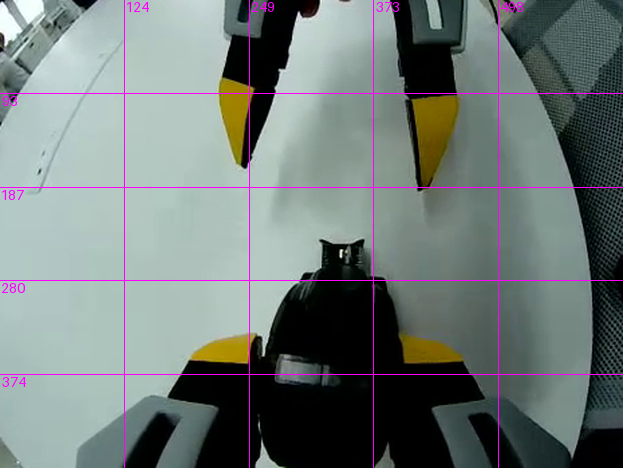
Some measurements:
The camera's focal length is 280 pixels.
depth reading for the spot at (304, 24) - 25.5 centimetres
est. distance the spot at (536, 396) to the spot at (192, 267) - 25.9 centimetres
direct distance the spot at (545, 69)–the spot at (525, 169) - 17.6 centimetres
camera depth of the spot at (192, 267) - 18.5 centimetres
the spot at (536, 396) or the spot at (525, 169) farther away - the spot at (525, 169)
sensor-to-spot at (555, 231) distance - 15.5 centimetres
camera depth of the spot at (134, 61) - 29.3 centimetres
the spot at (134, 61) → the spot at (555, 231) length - 52.7 centimetres
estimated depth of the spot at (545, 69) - 20.1 centimetres
